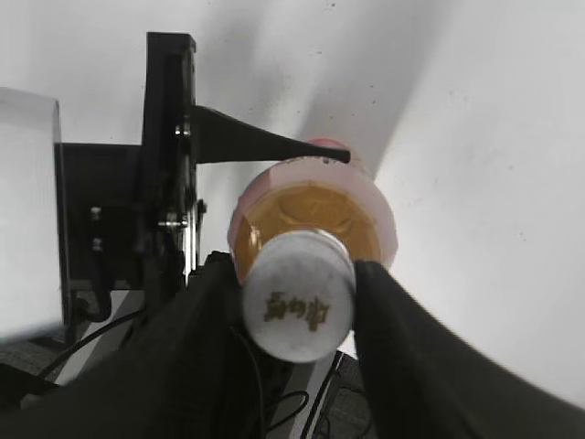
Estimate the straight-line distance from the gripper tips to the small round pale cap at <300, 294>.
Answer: About 9 millimeters
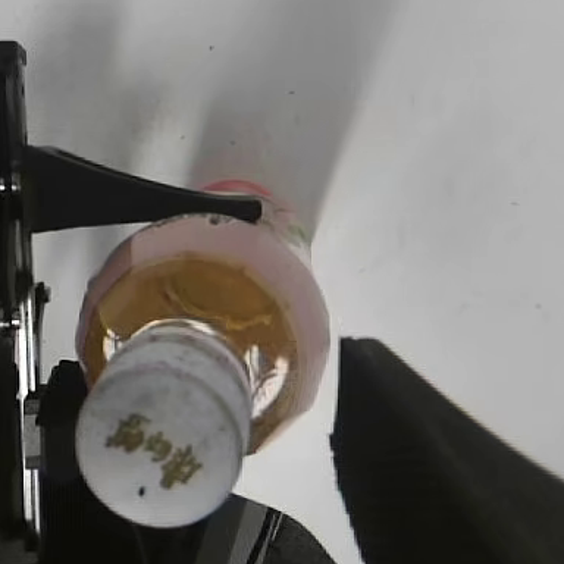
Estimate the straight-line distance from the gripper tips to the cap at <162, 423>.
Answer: About 6 millimeters
